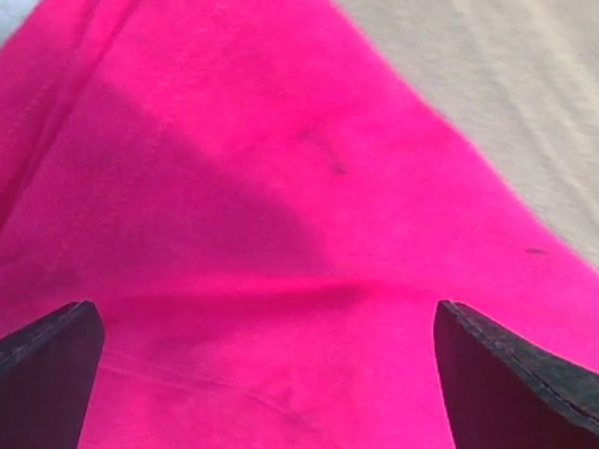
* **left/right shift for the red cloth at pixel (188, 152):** Left by 22 millimeters
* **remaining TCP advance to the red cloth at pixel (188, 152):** 47 millimeters
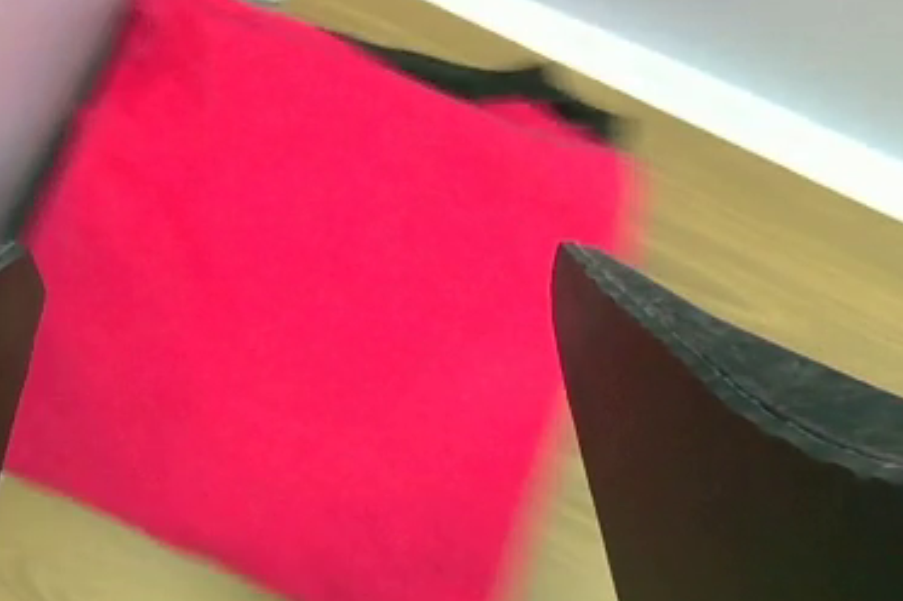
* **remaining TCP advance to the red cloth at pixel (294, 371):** 97 millimeters
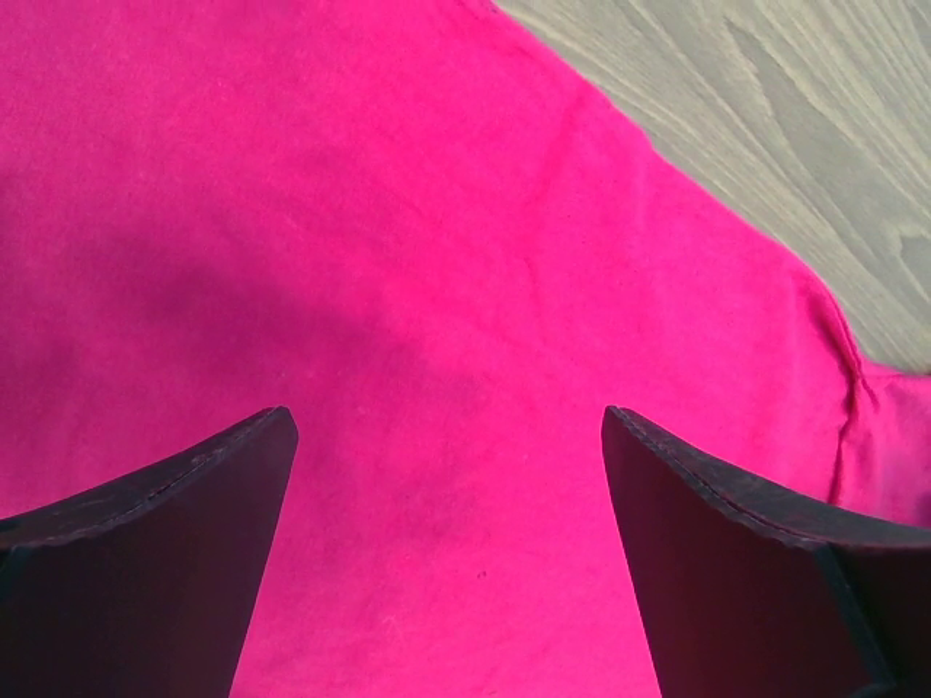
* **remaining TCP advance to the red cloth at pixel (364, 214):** 82 millimeters
